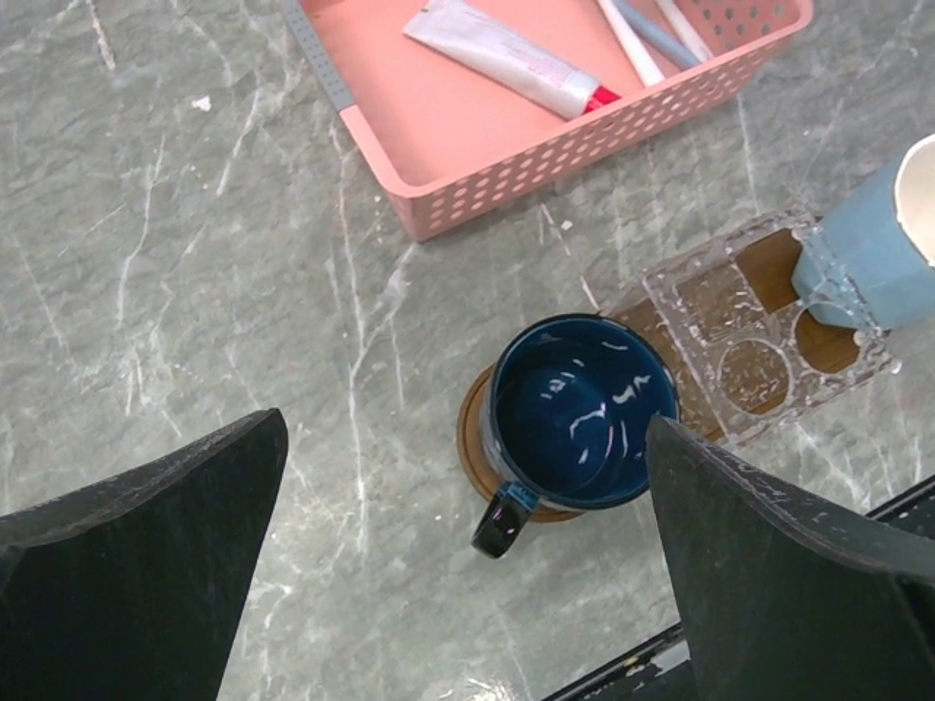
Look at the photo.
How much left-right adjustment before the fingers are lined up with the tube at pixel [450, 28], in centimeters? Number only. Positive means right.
-2.5
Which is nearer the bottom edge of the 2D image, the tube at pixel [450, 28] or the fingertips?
the fingertips
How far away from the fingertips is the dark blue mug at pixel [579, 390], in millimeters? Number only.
213
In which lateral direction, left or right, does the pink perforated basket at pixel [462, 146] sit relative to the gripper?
left
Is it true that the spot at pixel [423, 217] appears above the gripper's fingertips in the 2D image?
yes
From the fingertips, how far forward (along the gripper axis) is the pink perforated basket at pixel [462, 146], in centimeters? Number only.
30.3
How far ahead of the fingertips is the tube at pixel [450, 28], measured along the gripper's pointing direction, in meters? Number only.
0.374
